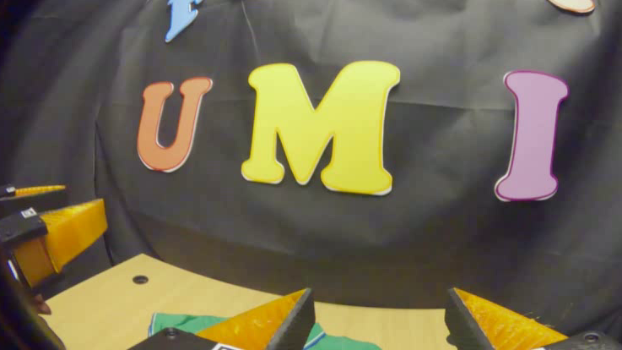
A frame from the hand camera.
estimated 3D distance, pixel (344, 90) to pixel (402, 332) (cm) = 62.1
estimated 3D distance, pixel (172, 180) to pixel (269, 17) (cm) = 55.5
estimated 3D distance, pixel (153, 155) to pixel (428, 149) (cm) = 74.0
pixel (172, 180) distance from viewpoint (cm) = 68.3
d_depth(pixel (153, 155), pixel (402, 332)) (cm) = 21.7
